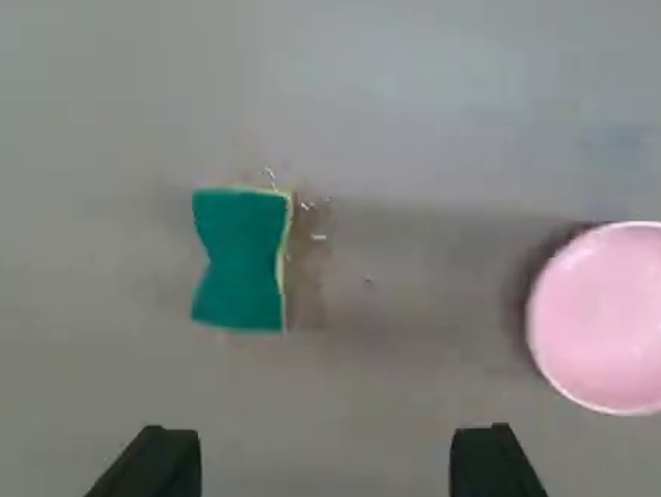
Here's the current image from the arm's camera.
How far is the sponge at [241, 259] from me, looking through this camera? 16.7 inches
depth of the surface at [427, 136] 16.5 inches
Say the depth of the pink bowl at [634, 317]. 16.3 inches
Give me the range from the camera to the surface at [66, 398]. 19.3 inches
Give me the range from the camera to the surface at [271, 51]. 16.5 inches
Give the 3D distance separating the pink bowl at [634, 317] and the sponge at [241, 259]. 11.3 inches
